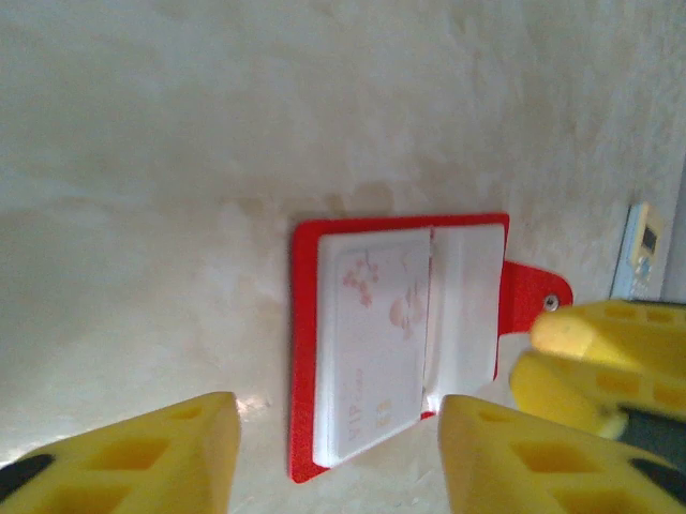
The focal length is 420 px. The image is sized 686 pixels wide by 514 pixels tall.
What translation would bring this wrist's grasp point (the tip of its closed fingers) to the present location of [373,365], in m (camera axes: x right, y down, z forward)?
(0.015, 0.010, 0.085)

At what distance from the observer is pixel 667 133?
47.7 cm

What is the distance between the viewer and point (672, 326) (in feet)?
0.467

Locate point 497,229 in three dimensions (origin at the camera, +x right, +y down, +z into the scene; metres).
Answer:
(0.092, -0.018, 0.239)

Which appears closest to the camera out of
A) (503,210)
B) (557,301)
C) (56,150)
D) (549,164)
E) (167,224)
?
(56,150)

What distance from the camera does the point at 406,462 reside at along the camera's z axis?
0.727 ft

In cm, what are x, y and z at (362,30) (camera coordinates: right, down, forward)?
(1.0, -9.0, 16.3)

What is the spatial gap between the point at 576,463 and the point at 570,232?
0.998 ft

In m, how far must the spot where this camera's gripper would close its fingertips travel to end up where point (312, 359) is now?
0.068

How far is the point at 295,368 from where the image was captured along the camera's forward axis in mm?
159

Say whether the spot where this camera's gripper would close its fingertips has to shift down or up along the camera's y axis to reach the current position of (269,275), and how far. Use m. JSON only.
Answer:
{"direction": "up", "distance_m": 0.029}

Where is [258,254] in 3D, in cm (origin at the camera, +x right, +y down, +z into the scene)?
(-2.7, -0.2, 14.6)

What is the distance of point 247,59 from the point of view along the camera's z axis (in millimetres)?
134

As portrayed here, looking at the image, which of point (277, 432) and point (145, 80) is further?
point (277, 432)

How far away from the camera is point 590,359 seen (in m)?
0.157

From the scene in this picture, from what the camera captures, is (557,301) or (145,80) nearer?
(145,80)

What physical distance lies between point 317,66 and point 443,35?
79mm

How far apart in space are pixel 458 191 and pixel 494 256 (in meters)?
0.046

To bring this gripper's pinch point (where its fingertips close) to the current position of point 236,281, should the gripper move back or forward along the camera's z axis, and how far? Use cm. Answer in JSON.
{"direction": "forward", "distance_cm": 4.8}

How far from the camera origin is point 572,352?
0.524 ft

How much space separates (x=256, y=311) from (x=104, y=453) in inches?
3.25

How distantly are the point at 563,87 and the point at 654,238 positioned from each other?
266 mm

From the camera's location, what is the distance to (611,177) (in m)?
0.374

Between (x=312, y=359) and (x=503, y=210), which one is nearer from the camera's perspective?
(x=312, y=359)

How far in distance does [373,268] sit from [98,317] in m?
0.099

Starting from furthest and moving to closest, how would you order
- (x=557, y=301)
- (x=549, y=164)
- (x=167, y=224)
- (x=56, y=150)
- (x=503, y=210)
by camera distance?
(x=557, y=301)
(x=549, y=164)
(x=503, y=210)
(x=167, y=224)
(x=56, y=150)

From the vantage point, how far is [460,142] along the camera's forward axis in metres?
0.215
